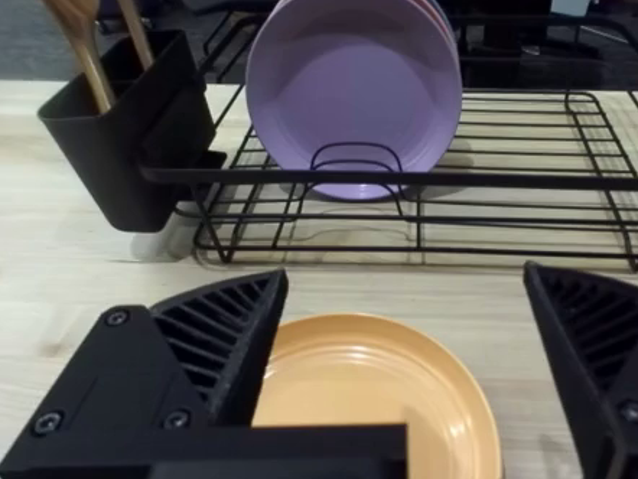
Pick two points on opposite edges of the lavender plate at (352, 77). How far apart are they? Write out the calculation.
Actual span ≈ 17.1 cm
Edges: (247, 75), (459, 75)
Span in the image = 459 - 247 = 212 px
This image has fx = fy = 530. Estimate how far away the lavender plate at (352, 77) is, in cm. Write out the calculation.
Distance = focal length * actual span / span in the image = 530 * 17.1 / 212 = 42.8 cm
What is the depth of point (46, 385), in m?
0.330
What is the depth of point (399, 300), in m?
0.381
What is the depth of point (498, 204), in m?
0.464
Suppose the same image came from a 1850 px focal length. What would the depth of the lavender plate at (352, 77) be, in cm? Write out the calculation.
Distance = focal length * actual span / span in the image = 1850 * 17.1 / 212 = 149.2 cm
